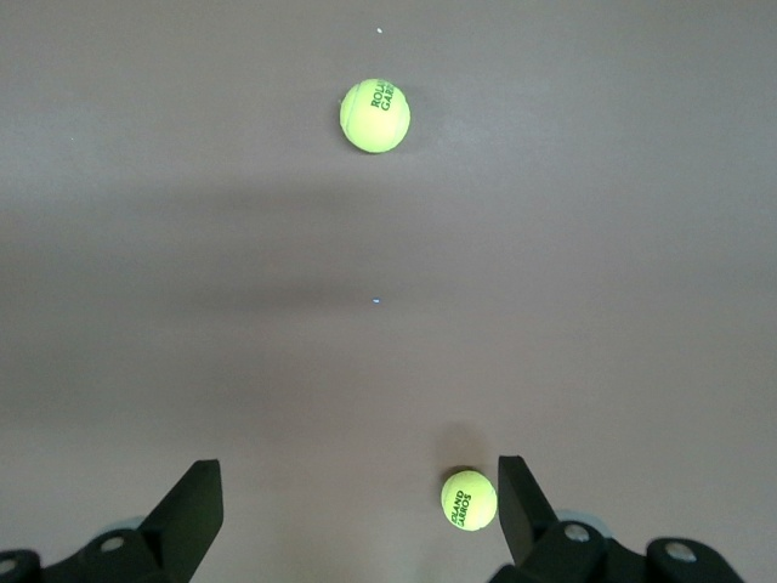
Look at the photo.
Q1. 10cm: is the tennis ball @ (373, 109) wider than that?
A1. Nope.

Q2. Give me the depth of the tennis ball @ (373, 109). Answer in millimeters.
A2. 431mm.

